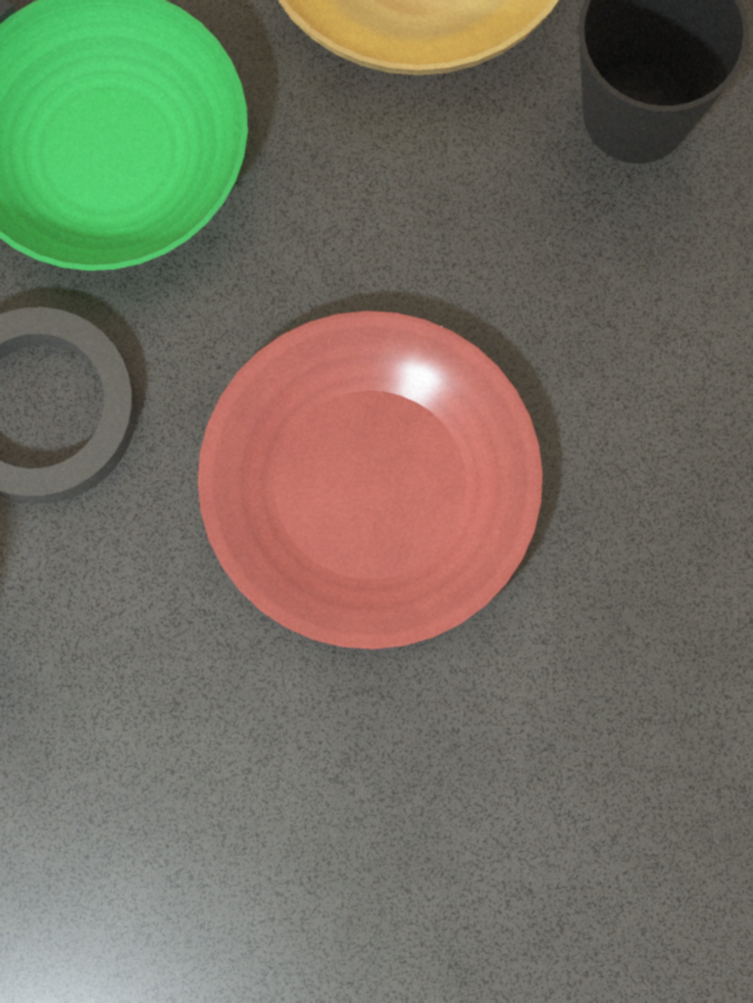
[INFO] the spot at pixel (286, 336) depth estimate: 43.8 inches
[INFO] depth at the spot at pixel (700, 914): 42.4 inches
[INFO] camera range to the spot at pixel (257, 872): 42.6 inches
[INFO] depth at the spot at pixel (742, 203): 45.2 inches
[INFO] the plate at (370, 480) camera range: 43.9 inches
